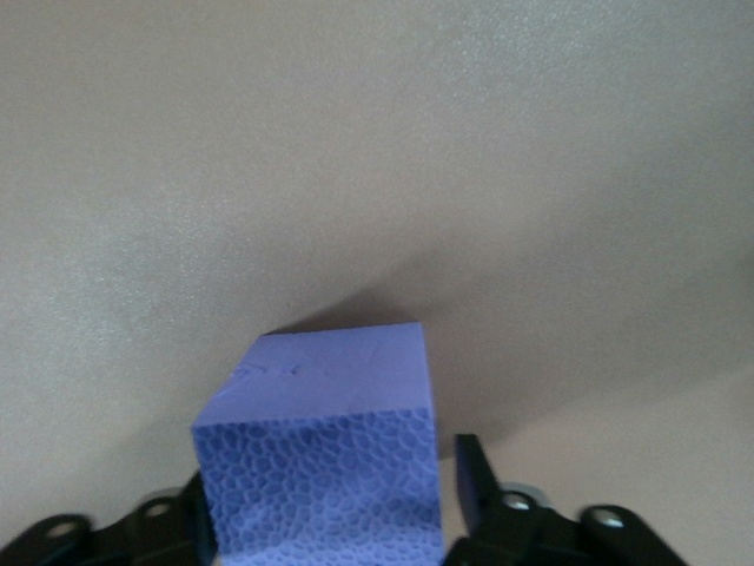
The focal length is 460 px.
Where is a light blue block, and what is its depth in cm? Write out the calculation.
Pixel: (315, 439)
Endpoints: (200, 463), (435, 443)
Size in the image = √((435 - 200)² + (463 - 443)²) = 236 px
Actual size ≈ 5.7 cm
Depth = focal length · actual size / size in the image = 460 · 5.7 / 236 = 11.1 cm
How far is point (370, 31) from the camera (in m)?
0.139
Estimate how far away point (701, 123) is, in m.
0.143
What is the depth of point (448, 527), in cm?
18.5
